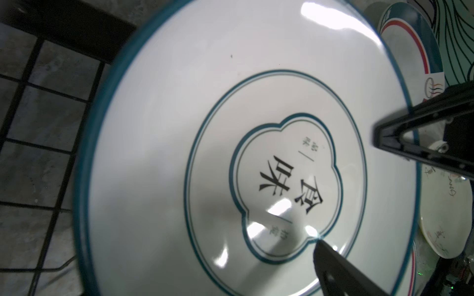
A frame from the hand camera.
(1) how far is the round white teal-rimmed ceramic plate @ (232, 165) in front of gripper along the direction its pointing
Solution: 0.6 in
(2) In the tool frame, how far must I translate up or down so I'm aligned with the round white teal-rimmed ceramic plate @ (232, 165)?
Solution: up: 1.6 in
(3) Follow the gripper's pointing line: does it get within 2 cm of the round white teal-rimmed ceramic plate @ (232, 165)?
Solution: no
